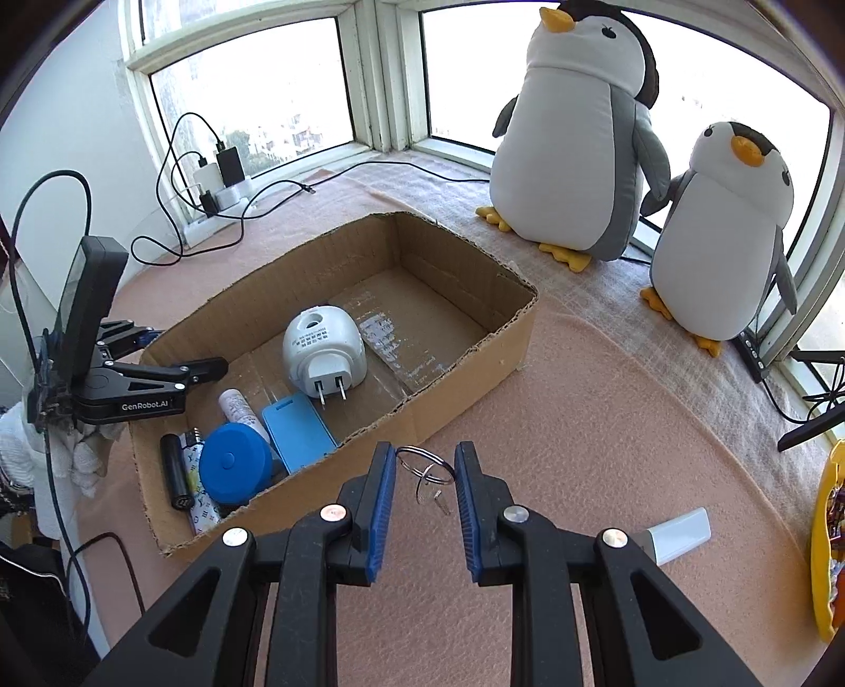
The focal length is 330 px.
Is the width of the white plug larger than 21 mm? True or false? true
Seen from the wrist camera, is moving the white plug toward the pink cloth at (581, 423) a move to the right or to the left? right
